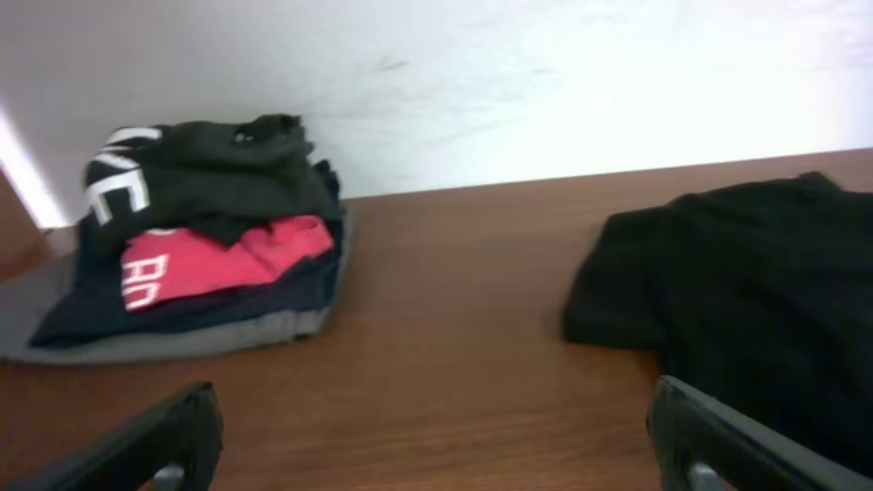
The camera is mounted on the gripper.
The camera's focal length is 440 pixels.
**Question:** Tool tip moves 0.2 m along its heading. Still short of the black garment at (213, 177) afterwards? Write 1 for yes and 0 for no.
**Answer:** 1

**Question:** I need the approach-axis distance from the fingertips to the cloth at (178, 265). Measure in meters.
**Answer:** 0.242 m

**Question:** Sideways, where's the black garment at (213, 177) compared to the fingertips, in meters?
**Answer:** left 0.192 m

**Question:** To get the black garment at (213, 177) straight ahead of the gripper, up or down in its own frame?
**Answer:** down

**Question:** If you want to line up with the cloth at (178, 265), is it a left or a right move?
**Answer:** left

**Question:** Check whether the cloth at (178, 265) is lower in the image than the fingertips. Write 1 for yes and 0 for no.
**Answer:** 0

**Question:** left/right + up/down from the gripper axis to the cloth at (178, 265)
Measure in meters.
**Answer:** left 0.210 m, down 0.098 m

